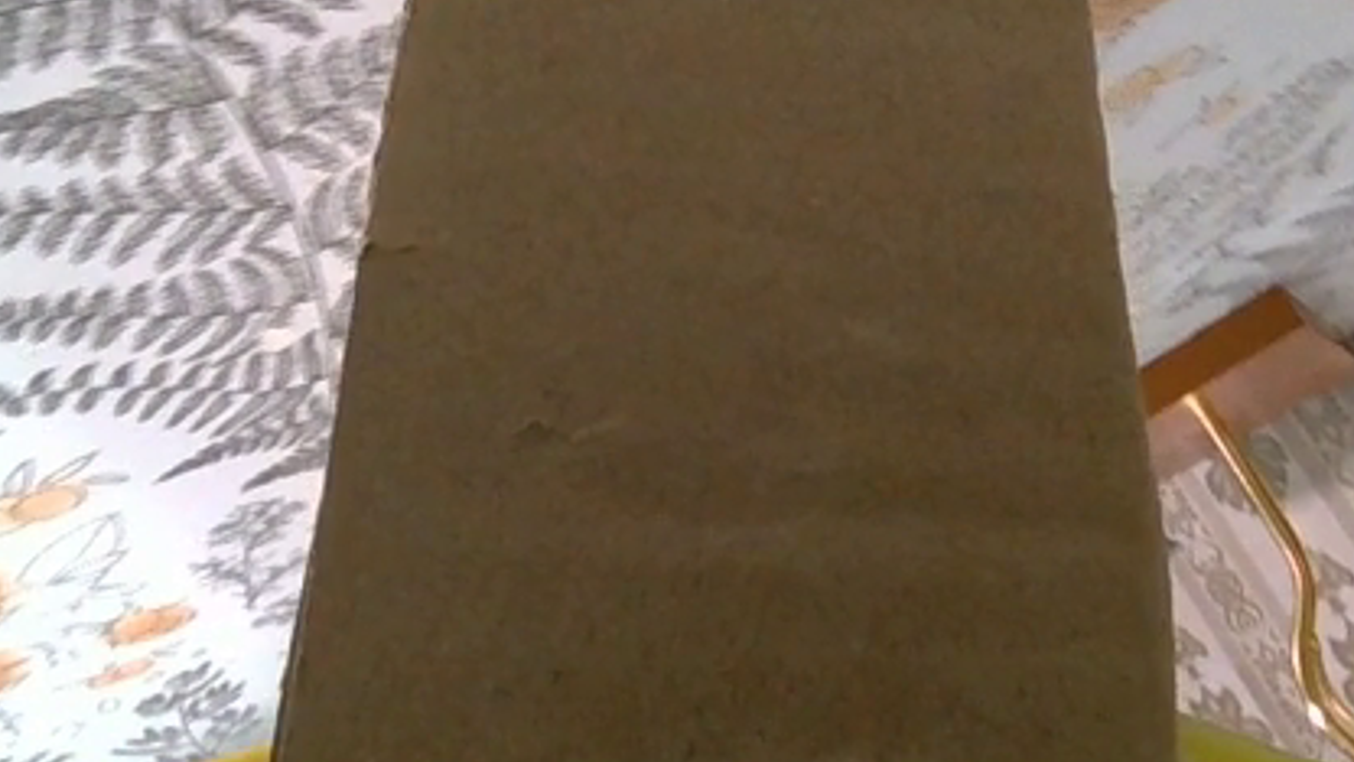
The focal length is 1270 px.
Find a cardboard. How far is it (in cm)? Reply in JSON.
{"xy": [727, 724], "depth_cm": 7.2}
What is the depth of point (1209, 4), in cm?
22.1
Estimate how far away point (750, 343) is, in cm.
8.0
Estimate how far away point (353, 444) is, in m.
0.076
